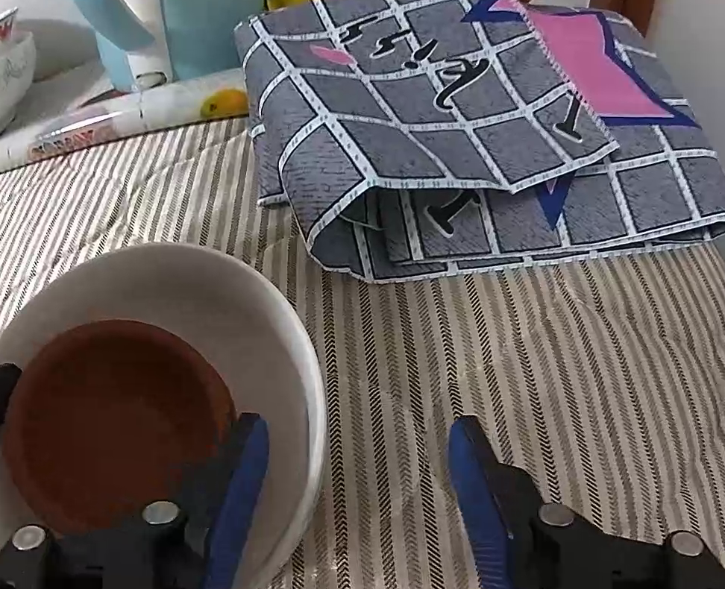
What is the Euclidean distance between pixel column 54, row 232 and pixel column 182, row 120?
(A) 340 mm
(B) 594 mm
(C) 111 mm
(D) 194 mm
C
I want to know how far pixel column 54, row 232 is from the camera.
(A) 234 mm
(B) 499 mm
A
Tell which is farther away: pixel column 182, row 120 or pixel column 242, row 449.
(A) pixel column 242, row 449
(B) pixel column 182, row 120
B
